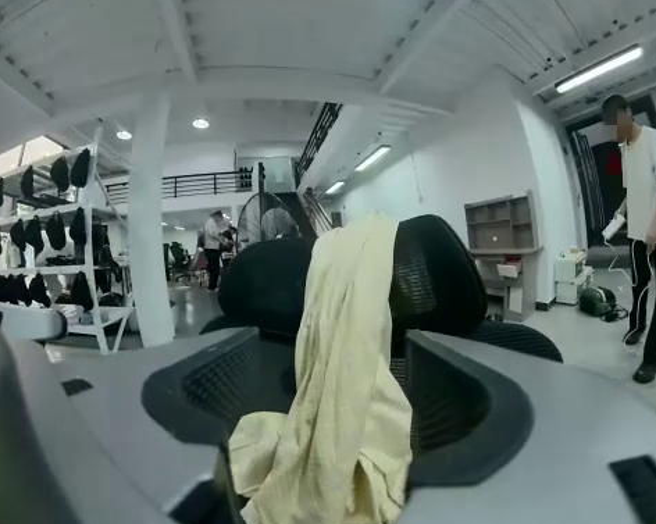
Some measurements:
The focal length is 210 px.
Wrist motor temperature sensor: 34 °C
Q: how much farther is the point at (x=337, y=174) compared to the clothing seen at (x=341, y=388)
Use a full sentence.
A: How much farther the point at (x=337, y=174) is than the clothing seen at (x=341, y=388) from the camera: 188.9 inches.
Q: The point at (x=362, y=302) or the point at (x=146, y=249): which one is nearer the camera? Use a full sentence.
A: Out of the point at (x=362, y=302) and the point at (x=146, y=249), closest to the camera is the point at (x=362, y=302).
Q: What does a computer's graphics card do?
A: A graphics card processes and produces the images shown on a computer's display.
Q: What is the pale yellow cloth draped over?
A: The cloth is draped over a black mesh chair.
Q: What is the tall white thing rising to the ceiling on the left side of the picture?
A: It is a white support column.
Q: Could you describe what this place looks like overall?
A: It is a large indoor workspace with white walls, a high ceiling and bright strip lights. Shelves of dark items stand on the left, a staircase and railed upper level are at the back, and a few people are standing around. Black mesh seating with something draped over it fills the foreground.
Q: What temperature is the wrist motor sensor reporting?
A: 34 °C
